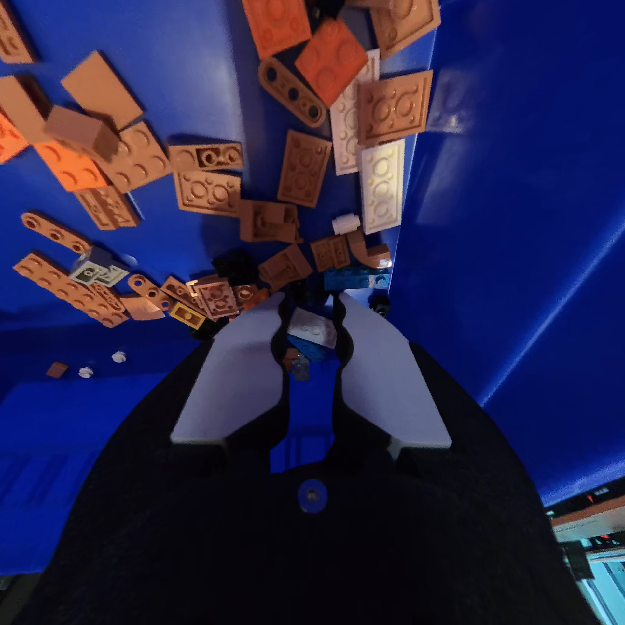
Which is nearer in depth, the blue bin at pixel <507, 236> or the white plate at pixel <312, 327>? blue bin
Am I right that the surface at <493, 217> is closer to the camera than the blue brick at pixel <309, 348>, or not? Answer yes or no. Yes
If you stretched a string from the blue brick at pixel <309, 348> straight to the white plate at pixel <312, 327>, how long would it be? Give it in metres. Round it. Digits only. 0.02
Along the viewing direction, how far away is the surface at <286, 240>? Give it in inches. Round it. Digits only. 5
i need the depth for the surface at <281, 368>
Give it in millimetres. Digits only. 83
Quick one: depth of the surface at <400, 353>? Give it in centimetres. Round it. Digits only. 9
